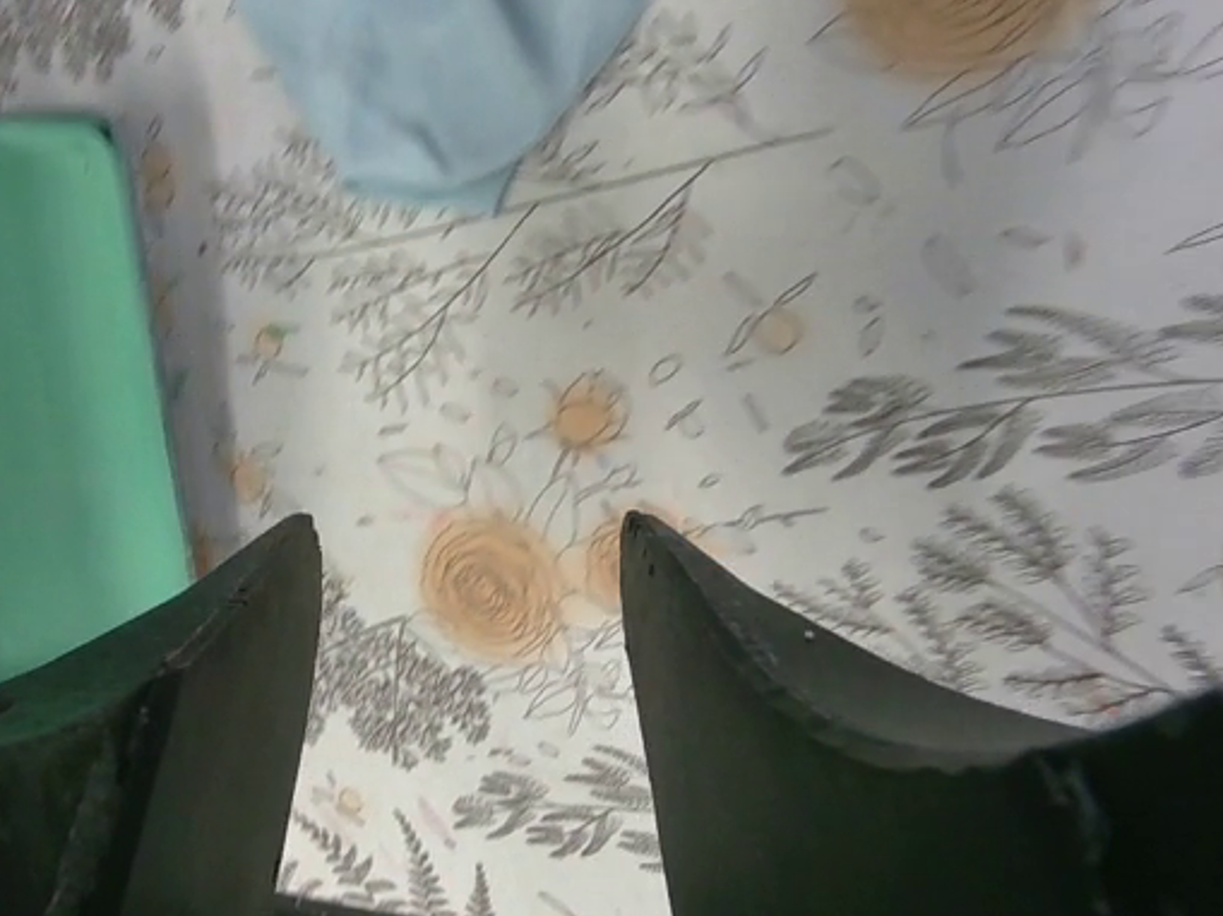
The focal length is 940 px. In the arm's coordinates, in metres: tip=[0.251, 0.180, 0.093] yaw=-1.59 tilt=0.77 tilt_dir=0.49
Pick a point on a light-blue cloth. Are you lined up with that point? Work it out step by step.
Light-blue cloth: at (431, 63)
Where the gripper would land if lowered vertically: (618, 436)
Offset right in the image ~ -0.042 m
Offset up in the image ~ 0.084 m
Image right, in the arm's axes = (cos(yaw), sin(yaw)) = (cos(-1.59), sin(-1.59)) = (-0.019, -1.000)
Image up, in the arm's axes = (-sin(yaw), cos(yaw)) = (1.000, -0.019)
Move = offset right * image right + offset up * image up = -0.042 * (-0.019, -1.000) + 0.084 * (1.000, -0.019) = (0.085, 0.040) m
Goal = tip + move = (0.251, 0.180) + (0.085, 0.040) = (0.336, 0.220) m
Distance to move = sqrt(0.085**2 + 0.040**2) = 0.094 m
Lined up (within 0.02 m)? 0.094 >= 0.02, so no
